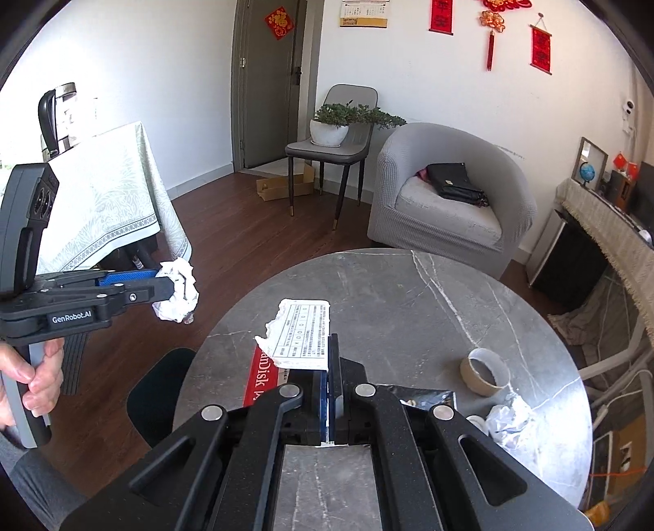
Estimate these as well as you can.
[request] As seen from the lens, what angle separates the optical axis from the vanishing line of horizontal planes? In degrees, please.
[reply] 39 degrees.
